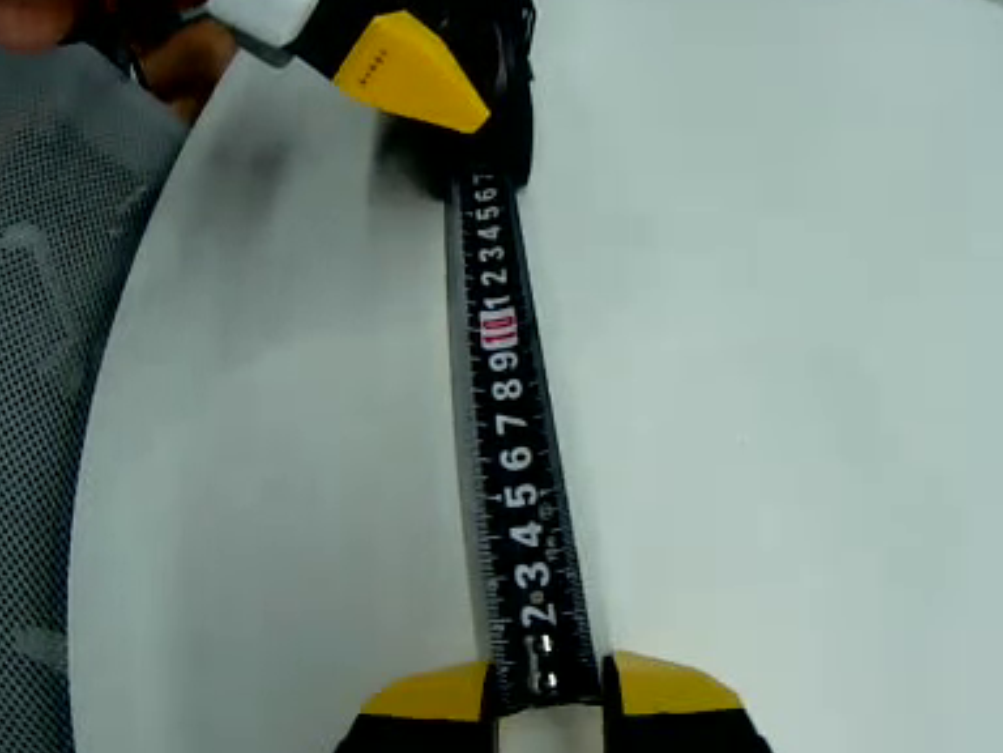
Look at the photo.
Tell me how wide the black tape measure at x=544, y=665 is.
2.2 centimetres
